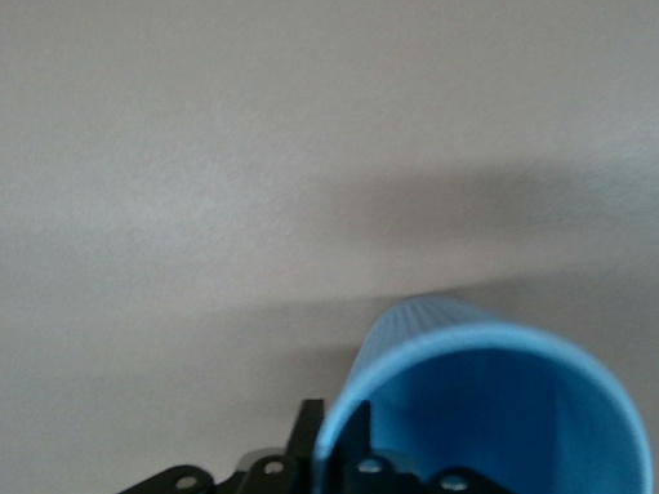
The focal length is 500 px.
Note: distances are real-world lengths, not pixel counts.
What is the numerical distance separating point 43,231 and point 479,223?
185 mm

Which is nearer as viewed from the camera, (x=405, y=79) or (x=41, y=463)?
(x=405, y=79)

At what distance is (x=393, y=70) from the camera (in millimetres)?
204

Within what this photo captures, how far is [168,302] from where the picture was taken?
0.219 m

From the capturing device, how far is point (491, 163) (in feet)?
0.667

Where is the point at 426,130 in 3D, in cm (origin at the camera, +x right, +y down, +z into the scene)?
(4.0, -4.8, 20.5)

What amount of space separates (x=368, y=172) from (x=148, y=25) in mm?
107

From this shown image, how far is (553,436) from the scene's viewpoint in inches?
6.29

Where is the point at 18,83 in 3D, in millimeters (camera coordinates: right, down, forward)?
(-128, -68, 217)

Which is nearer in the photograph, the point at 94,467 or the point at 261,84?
the point at 261,84

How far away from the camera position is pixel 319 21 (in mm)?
205

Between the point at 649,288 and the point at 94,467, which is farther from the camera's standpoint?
the point at 94,467

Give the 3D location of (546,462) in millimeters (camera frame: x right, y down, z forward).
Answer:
(72, 71, 158)

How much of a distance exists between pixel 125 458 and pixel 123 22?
18.7 centimetres

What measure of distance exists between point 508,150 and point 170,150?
0.460ft

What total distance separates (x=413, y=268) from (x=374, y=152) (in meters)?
0.051

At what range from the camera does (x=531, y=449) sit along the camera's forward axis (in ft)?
0.547

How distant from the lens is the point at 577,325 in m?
0.206

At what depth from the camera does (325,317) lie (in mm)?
214

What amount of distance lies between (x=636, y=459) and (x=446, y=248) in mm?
106

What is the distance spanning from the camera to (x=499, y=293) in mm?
208
